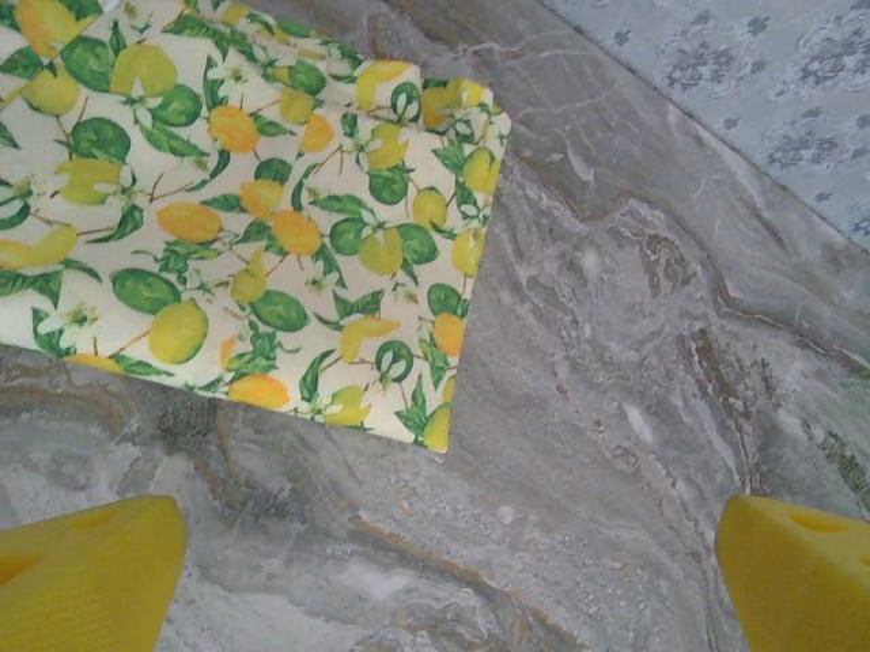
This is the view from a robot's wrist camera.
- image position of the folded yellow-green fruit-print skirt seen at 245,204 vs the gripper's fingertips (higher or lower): higher
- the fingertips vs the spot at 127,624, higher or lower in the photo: higher
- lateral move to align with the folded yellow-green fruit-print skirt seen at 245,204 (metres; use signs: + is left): 0.089
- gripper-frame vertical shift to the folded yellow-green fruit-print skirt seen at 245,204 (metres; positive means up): 0.020
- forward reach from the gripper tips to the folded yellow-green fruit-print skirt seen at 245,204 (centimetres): 16.2
